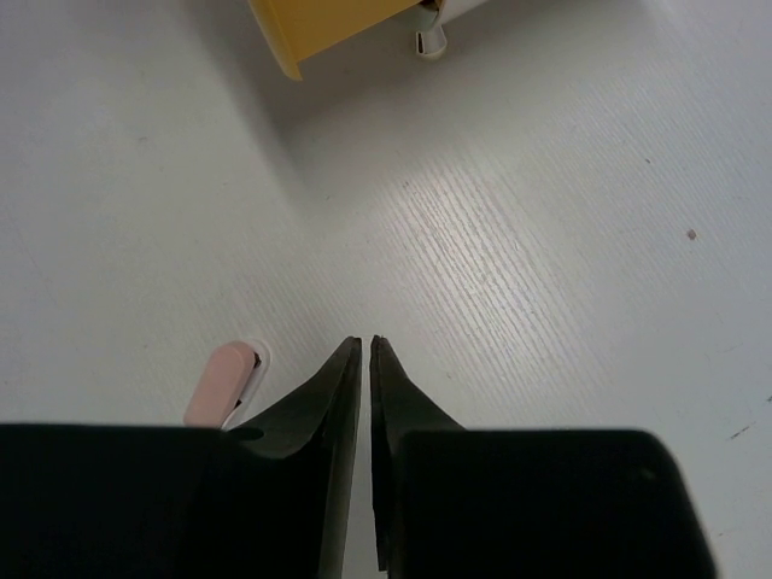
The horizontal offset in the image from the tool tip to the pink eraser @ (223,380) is 0.089 m to the left.
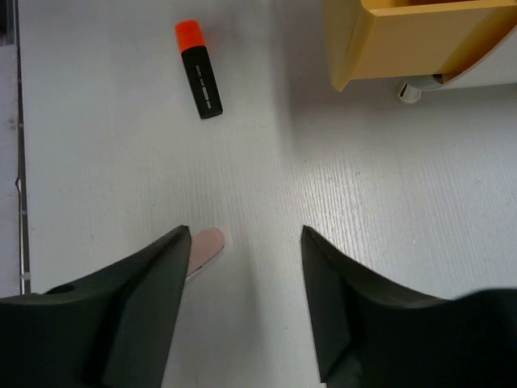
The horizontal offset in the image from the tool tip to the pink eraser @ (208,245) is 0.037 m to the left.
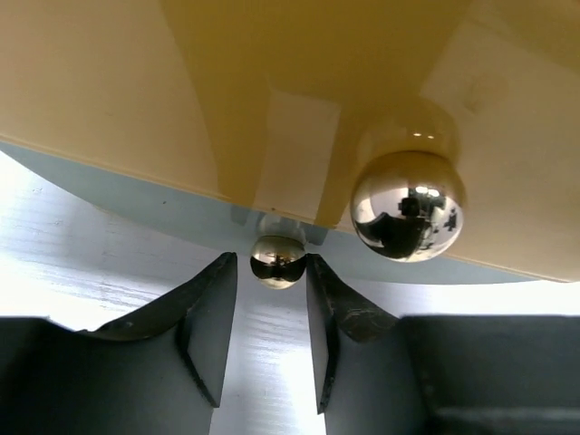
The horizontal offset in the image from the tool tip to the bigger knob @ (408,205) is 0.031 m to the right.
